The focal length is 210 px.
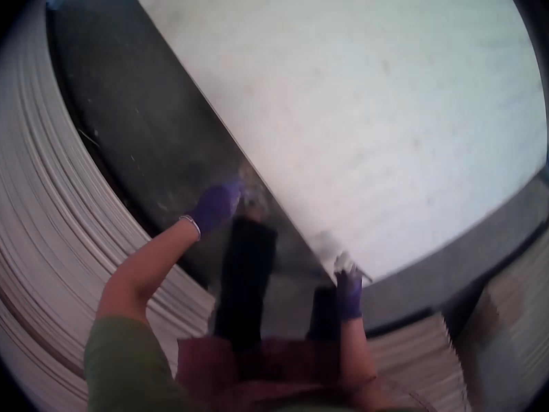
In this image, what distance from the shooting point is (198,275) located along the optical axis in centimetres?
107.5

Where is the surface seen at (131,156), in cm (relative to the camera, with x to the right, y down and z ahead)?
(-65.6, -22.0, 78.5)

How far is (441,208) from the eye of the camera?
495 millimetres

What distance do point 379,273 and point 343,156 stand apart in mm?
433

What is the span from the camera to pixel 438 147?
1.332ft

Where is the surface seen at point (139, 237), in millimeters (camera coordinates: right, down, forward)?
(-574, 136, 759)

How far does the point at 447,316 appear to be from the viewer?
1.046 metres

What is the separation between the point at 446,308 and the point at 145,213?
2.101 m

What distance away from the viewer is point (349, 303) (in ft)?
1.482

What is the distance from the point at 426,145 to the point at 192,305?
42.99 inches

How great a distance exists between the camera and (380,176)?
465 mm

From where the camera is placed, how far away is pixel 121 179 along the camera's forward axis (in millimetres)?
820

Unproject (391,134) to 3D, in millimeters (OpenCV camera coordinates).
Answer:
(267, -163, 410)

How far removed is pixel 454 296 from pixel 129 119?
226.3 centimetres

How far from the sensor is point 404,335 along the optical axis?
1.076 metres

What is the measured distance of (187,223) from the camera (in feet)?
1.281
